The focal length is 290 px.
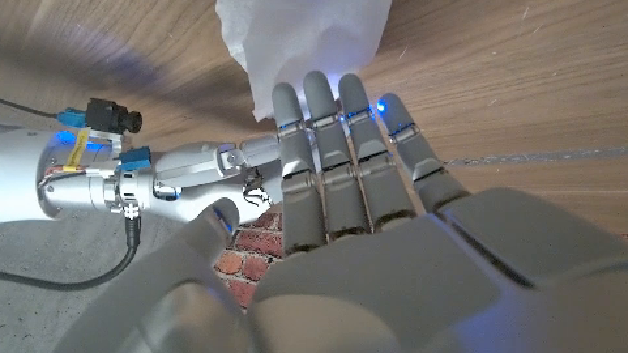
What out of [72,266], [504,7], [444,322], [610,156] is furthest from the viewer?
[72,266]

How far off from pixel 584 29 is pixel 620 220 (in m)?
0.332

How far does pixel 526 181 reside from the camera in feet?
1.080

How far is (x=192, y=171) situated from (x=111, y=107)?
0.101 m

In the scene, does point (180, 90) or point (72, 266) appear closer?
point (180, 90)

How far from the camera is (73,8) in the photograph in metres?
0.207

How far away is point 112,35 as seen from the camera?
0.230 meters

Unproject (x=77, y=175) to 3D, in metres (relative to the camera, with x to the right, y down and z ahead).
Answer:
(-0.204, -0.001, 0.238)

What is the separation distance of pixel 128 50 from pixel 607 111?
0.371m

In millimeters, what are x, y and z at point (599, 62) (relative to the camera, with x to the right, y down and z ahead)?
(164, -61, 175)

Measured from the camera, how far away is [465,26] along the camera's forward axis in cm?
17.0

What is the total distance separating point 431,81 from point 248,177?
171 mm

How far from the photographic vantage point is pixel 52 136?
240 mm

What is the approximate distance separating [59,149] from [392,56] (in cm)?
28.2

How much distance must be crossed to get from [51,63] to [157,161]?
180 millimetres

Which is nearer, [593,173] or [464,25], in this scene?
[464,25]

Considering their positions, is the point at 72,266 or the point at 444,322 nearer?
the point at 444,322

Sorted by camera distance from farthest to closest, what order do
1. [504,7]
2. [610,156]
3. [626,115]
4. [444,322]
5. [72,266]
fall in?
[72,266], [610,156], [626,115], [504,7], [444,322]

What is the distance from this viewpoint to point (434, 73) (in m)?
0.209

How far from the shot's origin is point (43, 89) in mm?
362

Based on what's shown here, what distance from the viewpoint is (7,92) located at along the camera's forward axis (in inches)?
15.64

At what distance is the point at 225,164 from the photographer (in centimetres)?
23.1

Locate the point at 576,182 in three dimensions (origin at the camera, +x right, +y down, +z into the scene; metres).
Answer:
(0.265, 0.005, 0.311)
